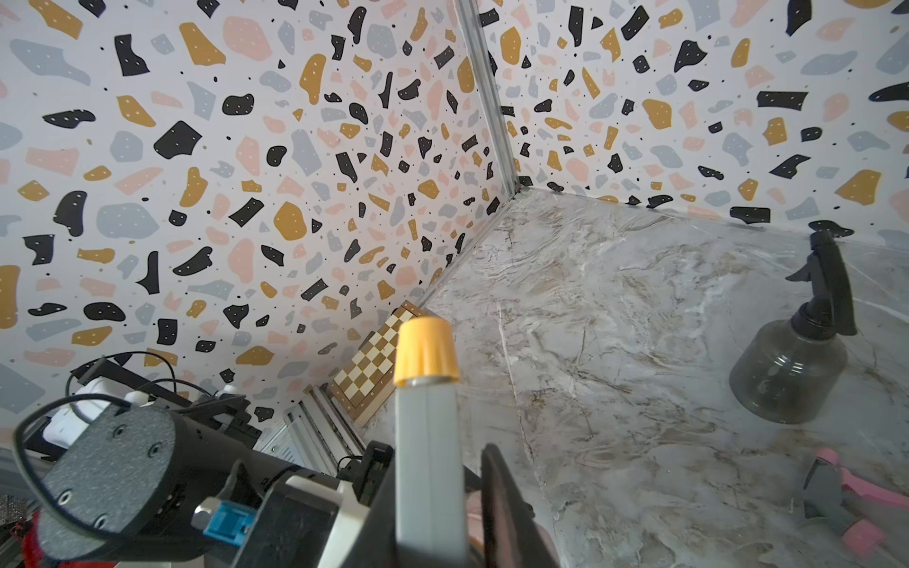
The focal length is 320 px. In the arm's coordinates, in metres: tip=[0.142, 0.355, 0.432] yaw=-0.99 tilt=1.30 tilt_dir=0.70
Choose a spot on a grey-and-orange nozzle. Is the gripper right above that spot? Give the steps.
Grey-and-orange nozzle: at (427, 443)
Spot straight below the gripper: (450, 463)
Gap right in the picture: about 0.009 m, after correcting for the viewing angle (in raw pixels, the point is left of the landing spot)
Gap up in the picture: about -0.007 m, after correcting for the viewing angle (in raw pixels, the point is above the landing spot)
Picture right, in the arm's axes = (cos(yaw), sin(yaw)) = (cos(-0.99), sin(-0.99)) = (0.549, -0.836)
Picture up, in the arm's axes = (-sin(yaw), cos(yaw)) = (0.836, 0.549)
Move = gap right * picture right + gap up * picture up = 0.009 * (0.549, -0.836) + (-0.007) * (0.836, 0.549) = (-0.001, -0.011) m
Goal = tip + move = (0.142, 0.355) + (-0.001, -0.011) = (0.141, 0.344) m
Length of the move = sqrt((-0.001)^2 + (-0.011)^2) = 0.011 m
Lined up (within 0.02 m)? 0.011 < 0.02, so yes
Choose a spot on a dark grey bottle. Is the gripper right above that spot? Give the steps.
Dark grey bottle: at (787, 369)
Spot straight below the gripper: (450, 463)
Gap right in the picture: about 0.259 m
Gap up in the picture: about 0.159 m
Picture right, in the arm's axes = (cos(yaw), sin(yaw)) = (cos(-0.99), sin(-0.99)) = (0.549, -0.836)
Picture up, in the arm's axes = (-sin(yaw), cos(yaw)) = (0.836, 0.549)
Move = gap right * picture right + gap up * picture up = 0.259 * (0.549, -0.836) + 0.159 * (0.836, 0.549) = (0.275, -0.129) m
Goal = tip + move = (0.142, 0.355) + (0.275, -0.129) = (0.417, 0.226) m
Length of the move = sqrt(0.275^2 + (-0.129)^2) = 0.304 m
Lined up (within 0.02 m)? 0.304 >= 0.02, so no
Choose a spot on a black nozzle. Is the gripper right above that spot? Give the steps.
Black nozzle: at (825, 280)
Spot straight below the gripper: (450, 463)
Gap right in the picture: about 0.280 m
Gap up in the picture: about 0.182 m
Picture right, in the arm's axes = (cos(yaw), sin(yaw)) = (cos(-0.99), sin(-0.99)) = (0.549, -0.836)
Picture up, in the arm's axes = (-sin(yaw), cos(yaw)) = (0.836, 0.549)
Move = gap right * picture right + gap up * picture up = 0.280 * (0.549, -0.836) + 0.182 * (0.836, 0.549) = (0.306, -0.134) m
Goal = tip + move = (0.142, 0.355) + (0.306, -0.134) = (0.448, 0.221) m
Length of the move = sqrt(0.306^2 + (-0.134)^2) = 0.334 m
Lined up (within 0.02 m)? 0.334 >= 0.02, so no
